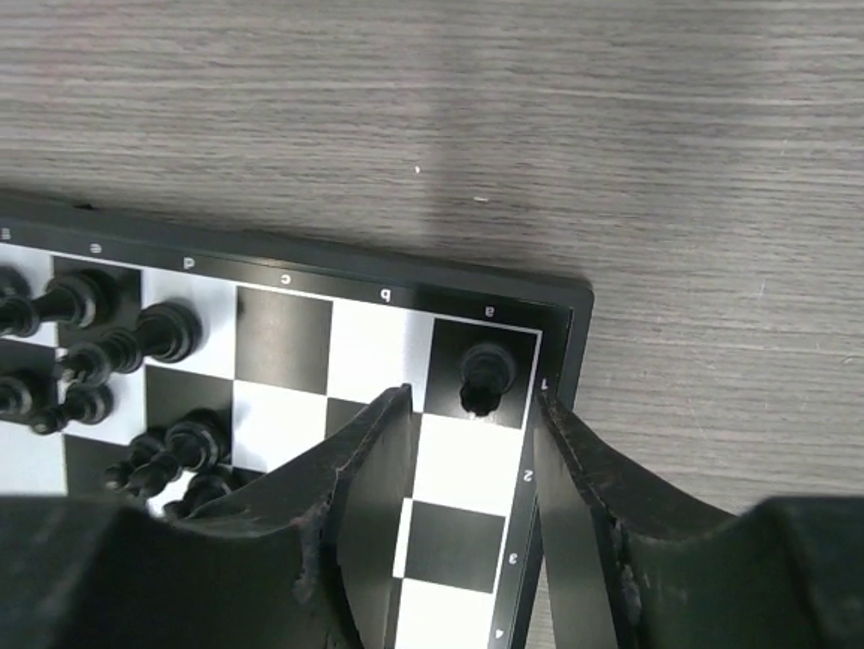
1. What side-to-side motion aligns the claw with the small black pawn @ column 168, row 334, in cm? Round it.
9 cm left, more or less.
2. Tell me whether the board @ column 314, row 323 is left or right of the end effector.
Left.
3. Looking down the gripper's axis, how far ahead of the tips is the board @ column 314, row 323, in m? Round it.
About 0.04 m along the axis.
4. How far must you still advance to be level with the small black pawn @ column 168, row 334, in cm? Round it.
That'd be 3 cm.
